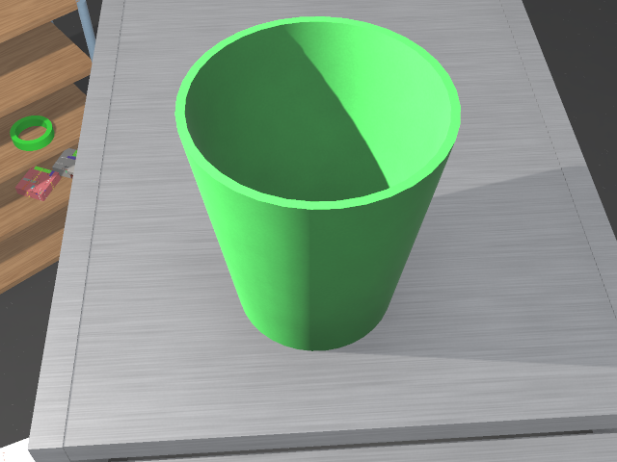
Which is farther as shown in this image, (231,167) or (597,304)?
(597,304)

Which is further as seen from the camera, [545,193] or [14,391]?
[14,391]

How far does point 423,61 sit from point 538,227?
11.7cm

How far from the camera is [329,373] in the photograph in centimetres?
30.3

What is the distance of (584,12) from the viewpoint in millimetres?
2896

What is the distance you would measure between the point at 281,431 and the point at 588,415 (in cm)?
11.3

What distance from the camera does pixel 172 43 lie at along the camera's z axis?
1.410ft

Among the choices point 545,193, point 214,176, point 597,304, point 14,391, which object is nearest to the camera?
point 214,176

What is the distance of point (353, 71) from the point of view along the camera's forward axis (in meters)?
0.289

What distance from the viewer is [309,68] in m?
0.291

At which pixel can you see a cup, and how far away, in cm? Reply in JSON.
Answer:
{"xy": [316, 144], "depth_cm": 31.4}

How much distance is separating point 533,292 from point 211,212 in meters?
0.145

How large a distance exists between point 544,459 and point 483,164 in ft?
0.459

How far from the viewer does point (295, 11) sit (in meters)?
0.449

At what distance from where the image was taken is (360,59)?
0.285 metres

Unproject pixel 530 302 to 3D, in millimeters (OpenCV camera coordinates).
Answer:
(90, 29, 324)

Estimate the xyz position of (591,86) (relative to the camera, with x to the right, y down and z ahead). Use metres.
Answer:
(0.939, -0.481, 2.641)

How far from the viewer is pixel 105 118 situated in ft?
1.284
